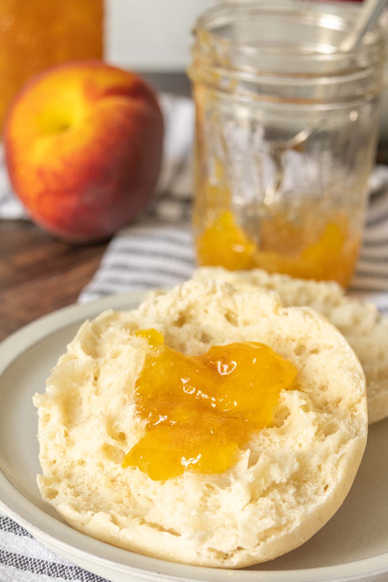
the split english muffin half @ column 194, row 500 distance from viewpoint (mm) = 250
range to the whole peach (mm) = 427
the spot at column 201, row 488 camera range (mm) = 252
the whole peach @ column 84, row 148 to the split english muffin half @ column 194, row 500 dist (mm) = 212
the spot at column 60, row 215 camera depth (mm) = 442
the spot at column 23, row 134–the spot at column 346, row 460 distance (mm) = 238
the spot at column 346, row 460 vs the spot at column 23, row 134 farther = spot at column 23, row 134
